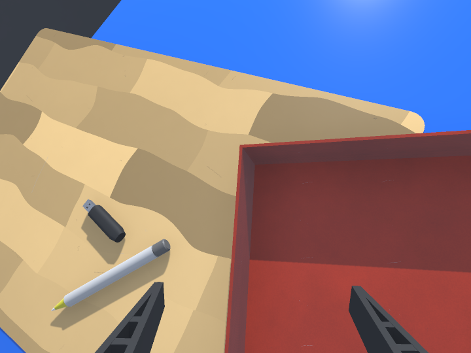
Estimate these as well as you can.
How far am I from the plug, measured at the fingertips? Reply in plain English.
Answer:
Around 173 millimetres to the plug.
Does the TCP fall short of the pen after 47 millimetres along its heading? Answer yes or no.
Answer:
Yes.
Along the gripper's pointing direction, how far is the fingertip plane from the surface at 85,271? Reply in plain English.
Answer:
It's 108 millimetres.
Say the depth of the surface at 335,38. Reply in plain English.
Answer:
Roughly 269 millimetres.
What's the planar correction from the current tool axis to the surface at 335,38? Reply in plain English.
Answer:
Translate 75 millimetres to the right and 140 millimetres up.
